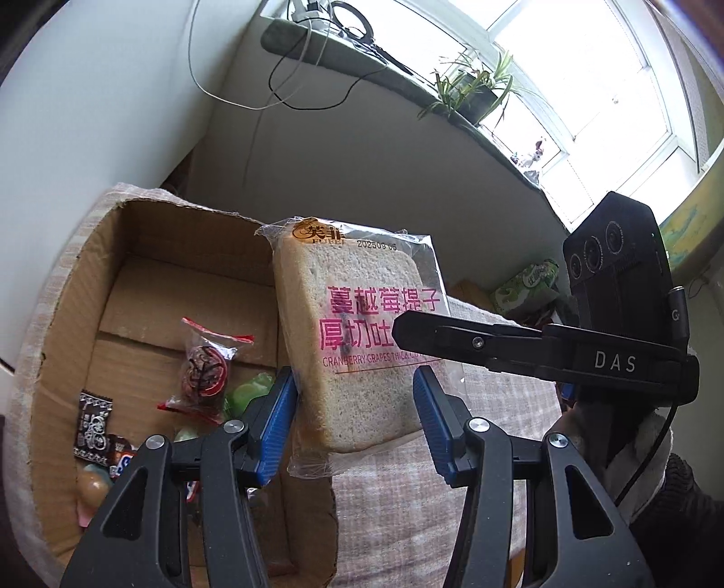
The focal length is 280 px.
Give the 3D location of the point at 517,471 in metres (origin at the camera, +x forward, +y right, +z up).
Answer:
(0.060, 0.047, -0.049)

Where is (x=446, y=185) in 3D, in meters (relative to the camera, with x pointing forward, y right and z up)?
(0.667, 0.238, 0.306)

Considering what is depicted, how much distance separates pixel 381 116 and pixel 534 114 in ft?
4.062

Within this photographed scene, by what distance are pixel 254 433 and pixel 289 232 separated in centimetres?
8.8

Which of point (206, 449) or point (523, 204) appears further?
point (523, 204)

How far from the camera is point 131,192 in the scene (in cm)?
21.1

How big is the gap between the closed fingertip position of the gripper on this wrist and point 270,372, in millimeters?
106

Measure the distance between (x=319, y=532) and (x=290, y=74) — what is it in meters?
0.675

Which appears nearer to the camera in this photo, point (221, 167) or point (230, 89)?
point (230, 89)

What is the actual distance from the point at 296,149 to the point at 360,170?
0.163 meters

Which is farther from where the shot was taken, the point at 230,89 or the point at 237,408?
the point at 230,89

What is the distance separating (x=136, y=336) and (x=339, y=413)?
168 millimetres

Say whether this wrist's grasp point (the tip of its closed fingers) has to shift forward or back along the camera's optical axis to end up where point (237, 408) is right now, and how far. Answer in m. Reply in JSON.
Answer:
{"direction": "forward", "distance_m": 0.046}

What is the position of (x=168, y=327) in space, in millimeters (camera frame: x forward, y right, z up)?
(179, -144, -20)

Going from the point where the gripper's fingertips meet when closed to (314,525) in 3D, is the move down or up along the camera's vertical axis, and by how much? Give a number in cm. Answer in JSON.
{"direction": "down", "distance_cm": 9.0}

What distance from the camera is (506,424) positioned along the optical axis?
0.332 m

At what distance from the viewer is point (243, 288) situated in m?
0.234

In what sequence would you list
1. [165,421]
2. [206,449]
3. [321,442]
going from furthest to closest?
[165,421], [321,442], [206,449]

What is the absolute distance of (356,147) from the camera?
57.5 cm

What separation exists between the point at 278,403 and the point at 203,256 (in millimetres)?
186

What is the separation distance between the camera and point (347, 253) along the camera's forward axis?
131 millimetres

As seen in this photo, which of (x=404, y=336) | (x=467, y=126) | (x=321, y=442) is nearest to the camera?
(x=321, y=442)

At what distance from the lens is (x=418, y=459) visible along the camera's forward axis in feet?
0.774

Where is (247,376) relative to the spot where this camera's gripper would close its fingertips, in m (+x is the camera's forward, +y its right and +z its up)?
(0.066, -0.083, -0.023)

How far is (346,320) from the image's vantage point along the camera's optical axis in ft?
0.385

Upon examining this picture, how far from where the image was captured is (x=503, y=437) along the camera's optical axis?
6.6 cm

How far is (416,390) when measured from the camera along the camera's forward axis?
10.9 cm
